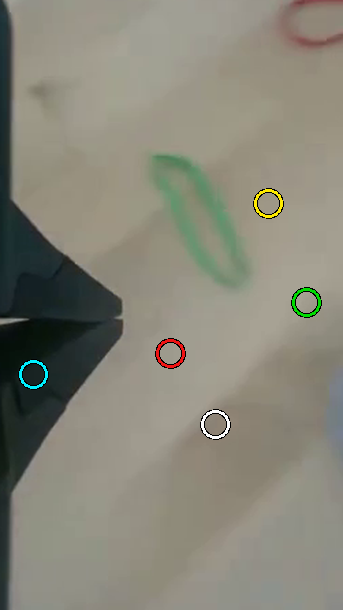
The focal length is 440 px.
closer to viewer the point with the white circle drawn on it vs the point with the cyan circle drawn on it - the point with the cyan circle drawn on it
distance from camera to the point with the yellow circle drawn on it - 23.4 centimeters
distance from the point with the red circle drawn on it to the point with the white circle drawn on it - 4.0 centimeters
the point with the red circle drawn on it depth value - 21.9 centimeters
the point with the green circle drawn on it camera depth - 23.1 centimeters
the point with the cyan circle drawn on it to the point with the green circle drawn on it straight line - 18.8 centimeters
